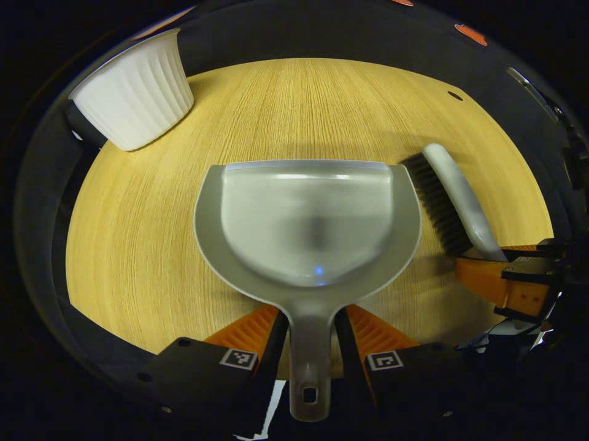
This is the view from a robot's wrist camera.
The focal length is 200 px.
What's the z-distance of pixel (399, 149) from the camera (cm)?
20.6 cm, roughly.
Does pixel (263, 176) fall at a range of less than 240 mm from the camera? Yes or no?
yes
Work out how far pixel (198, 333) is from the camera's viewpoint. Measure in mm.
142 mm from the camera.
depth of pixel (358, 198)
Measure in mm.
Somewhere near 168 mm.
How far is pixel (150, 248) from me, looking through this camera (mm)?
Depth: 173 mm.
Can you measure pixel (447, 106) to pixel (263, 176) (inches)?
17.2 in or so.
